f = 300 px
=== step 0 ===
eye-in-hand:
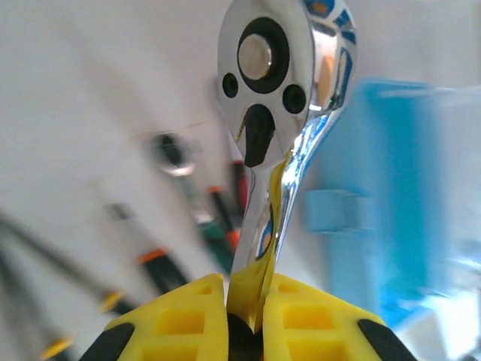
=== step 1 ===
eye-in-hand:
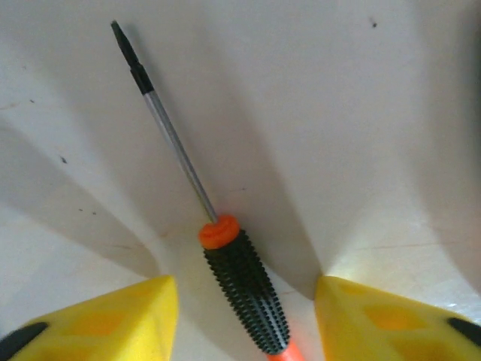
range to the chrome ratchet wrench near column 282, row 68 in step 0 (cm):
5.5
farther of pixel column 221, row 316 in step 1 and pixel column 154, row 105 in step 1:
pixel column 221, row 316 in step 1
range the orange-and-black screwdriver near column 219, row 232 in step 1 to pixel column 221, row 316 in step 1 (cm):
3.6
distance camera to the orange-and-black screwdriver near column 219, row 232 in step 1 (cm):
7.8
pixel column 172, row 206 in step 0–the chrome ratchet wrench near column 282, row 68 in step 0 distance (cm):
22.1
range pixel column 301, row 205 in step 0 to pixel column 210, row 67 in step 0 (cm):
17.8
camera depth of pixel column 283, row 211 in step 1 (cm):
7.8
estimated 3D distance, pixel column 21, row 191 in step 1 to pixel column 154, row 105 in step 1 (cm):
4.7
